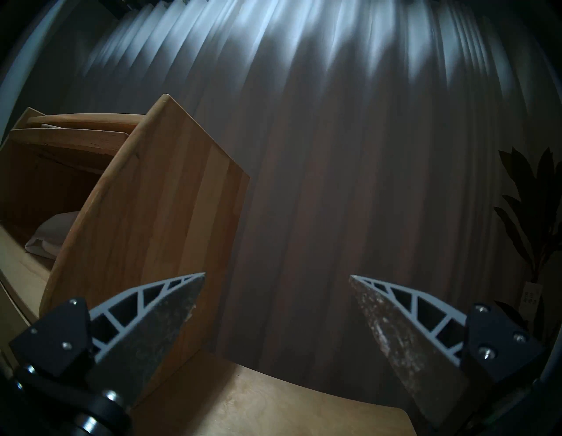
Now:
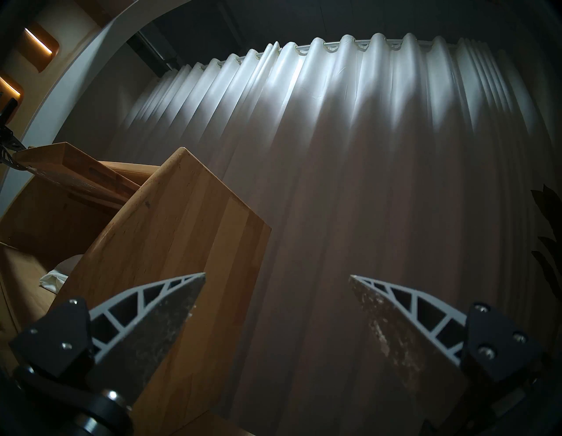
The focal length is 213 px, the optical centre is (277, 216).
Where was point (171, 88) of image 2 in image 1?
[131, 28]
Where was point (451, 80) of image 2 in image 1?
[430, 34]
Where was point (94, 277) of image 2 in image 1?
[95, 231]
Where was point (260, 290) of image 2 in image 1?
[236, 237]
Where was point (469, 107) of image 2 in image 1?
[445, 64]
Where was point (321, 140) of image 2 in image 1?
[296, 84]
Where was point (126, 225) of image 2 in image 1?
[119, 177]
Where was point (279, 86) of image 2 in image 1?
[251, 24]
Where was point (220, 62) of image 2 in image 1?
[186, 0]
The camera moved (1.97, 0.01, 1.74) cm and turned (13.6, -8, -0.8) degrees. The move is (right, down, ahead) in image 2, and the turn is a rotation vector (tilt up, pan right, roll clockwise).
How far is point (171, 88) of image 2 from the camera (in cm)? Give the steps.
Match in image 1: (131, 28)
Lens distortion: too large to triangulate
Depth by eye ~ 207.0 cm
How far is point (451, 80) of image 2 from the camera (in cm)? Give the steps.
Match in image 1: (430, 34)
Lens distortion: too large to triangulate
Depth by eye ~ 100.0 cm
